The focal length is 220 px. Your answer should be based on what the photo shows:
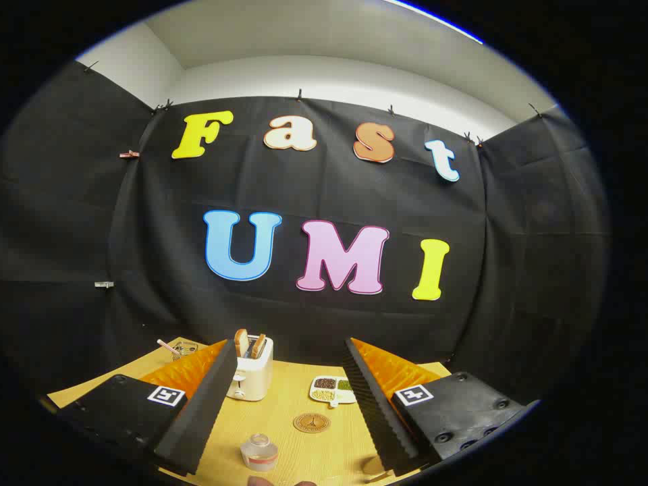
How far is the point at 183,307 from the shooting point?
0.74 meters

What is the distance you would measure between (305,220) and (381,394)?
2.641 feet

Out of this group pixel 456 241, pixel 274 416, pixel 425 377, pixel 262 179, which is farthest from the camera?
pixel 456 241

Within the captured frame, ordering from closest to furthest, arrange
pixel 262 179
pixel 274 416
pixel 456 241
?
1. pixel 274 416
2. pixel 262 179
3. pixel 456 241

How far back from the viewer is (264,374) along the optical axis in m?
0.47

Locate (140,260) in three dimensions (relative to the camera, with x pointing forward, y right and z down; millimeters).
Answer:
(733, -806, 79)

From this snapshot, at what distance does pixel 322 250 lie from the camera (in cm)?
84.8

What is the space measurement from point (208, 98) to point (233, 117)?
30.7 centimetres

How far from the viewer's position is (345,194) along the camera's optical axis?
88.3 centimetres

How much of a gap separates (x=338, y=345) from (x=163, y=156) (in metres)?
1.27

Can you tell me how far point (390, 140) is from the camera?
37.48 inches

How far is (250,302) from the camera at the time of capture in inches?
31.24

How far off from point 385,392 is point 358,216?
84.3cm

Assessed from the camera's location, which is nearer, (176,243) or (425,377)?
(425,377)

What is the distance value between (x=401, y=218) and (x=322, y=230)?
0.35 meters

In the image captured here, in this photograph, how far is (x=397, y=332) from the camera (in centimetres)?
87.4

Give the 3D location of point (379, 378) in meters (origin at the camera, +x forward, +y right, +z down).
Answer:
(0.084, 0.029, 0.073)

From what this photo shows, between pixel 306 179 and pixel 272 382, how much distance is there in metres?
0.88

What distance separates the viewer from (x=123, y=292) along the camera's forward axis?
695mm

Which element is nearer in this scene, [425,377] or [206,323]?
[425,377]

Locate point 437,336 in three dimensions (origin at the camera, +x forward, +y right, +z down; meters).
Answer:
(0.907, 0.581, 0.517)

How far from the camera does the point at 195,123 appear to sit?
2.670 ft

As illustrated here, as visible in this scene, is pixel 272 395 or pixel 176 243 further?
pixel 176 243
